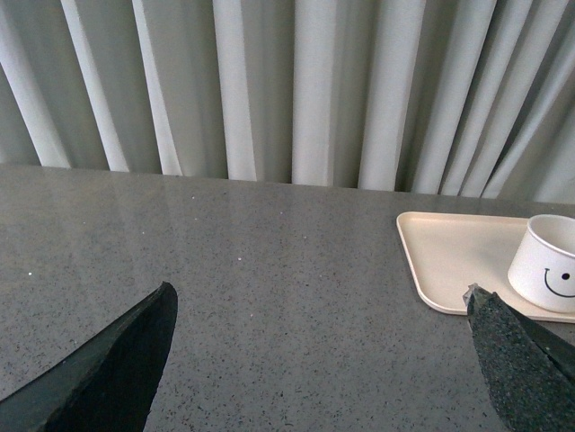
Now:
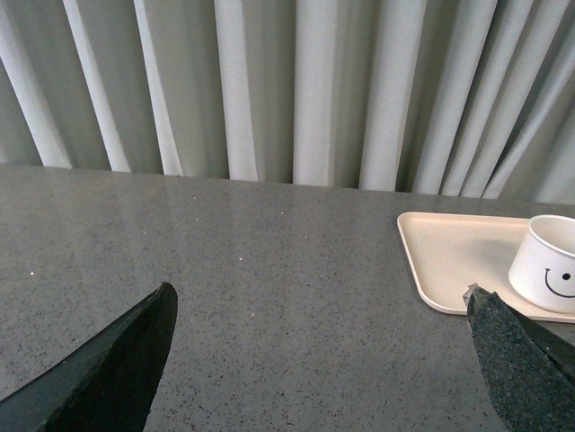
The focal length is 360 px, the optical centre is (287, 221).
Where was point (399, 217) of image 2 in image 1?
[398, 217]
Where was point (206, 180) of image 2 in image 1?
[205, 180]
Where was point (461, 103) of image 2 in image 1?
[460, 102]
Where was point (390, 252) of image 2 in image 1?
[389, 252]
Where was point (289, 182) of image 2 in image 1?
[288, 182]
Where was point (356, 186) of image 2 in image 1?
[355, 186]
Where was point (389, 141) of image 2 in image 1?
[388, 141]
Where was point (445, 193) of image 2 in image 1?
[444, 192]
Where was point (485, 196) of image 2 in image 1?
[484, 196]
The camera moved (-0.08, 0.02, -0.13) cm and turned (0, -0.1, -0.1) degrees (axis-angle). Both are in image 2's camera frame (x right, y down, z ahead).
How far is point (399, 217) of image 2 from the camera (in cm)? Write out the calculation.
Match in image 1: (398, 217)
Lens distortion: small
Corrected for the turn = (398, 217) rotated by (0, 0.1, 0.1) degrees = (399, 217)
Disparity in x = 399 - 399 = 0 px, too small to triangulate
Estimated depth: about 59.1 cm
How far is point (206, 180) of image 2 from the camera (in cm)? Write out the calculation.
Match in image 1: (205, 180)
Lens distortion: small
Corrected for the turn = (205, 180) rotated by (0, 0.1, 0.1) degrees = (206, 180)
Disparity in x = 206 - 206 = 0 px, too small to triangulate
Estimated depth: about 72.2 cm
